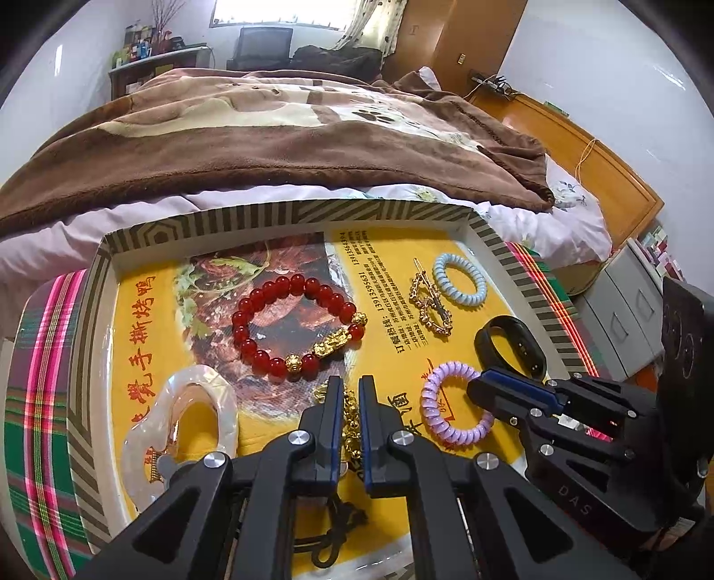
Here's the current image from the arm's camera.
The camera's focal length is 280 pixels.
[request] Camera-to-pixel column 444, row 93 range? Report lengths in cm.
[reply] 118.3 centimetres
[request] the depth at pixel column 393, row 515? Report lengths in cm.
[reply] 11.1 centimetres
[request] Say which is nearer to the lens: pixel column 342, row 501 or pixel column 289, row 155.
[reply] pixel column 342, row 501
